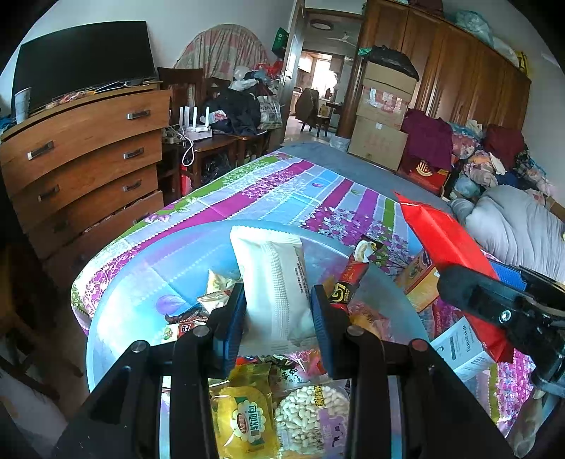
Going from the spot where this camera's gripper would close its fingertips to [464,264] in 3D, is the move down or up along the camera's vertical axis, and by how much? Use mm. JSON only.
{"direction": "up", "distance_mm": 21}

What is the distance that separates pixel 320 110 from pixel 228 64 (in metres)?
3.093

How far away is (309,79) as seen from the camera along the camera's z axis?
374.7cm

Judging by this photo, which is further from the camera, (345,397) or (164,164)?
(164,164)

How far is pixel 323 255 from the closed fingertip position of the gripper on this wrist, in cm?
18.6

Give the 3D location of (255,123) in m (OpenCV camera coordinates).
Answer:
(-0.225, -0.962, 1.683)

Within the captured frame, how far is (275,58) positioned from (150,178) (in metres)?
2.278

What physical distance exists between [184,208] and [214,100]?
145.3cm

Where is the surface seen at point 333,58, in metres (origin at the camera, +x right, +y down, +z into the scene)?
(1.070, -3.658, 3.289)

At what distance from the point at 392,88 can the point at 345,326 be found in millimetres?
1938

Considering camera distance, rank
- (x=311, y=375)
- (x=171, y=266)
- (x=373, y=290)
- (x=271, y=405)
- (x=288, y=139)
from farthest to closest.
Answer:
1. (x=288, y=139)
2. (x=171, y=266)
3. (x=373, y=290)
4. (x=311, y=375)
5. (x=271, y=405)

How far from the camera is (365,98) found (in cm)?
142.7

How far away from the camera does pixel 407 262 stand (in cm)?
52.8

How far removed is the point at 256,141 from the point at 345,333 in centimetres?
189.5

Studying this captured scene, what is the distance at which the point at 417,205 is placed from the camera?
97mm

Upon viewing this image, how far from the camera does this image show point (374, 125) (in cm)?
146.7

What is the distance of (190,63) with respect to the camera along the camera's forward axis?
116.0 centimetres

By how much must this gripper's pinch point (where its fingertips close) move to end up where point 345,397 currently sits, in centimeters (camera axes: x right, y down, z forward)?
(6.4, 12.7, 3.6)

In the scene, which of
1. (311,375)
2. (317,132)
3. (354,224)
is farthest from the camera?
(317,132)

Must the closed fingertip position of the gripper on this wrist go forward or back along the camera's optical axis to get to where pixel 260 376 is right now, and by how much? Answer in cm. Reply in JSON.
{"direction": "forward", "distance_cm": 4.9}

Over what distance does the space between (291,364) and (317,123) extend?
184.24 inches

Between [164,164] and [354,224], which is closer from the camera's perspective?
[354,224]

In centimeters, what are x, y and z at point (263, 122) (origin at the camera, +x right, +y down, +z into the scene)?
(-16.2, -103.4, 179.3)

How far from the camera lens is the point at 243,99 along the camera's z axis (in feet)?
5.141

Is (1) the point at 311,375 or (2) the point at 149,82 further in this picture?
(2) the point at 149,82

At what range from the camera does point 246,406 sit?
0.141 m

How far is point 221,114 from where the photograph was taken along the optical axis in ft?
4.652
